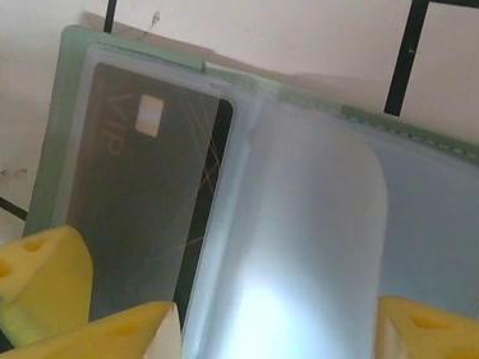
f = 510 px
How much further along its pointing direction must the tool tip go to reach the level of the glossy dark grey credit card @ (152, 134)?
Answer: 6.3 centimeters
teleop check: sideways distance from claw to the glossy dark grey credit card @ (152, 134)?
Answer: 3.4 centimeters left
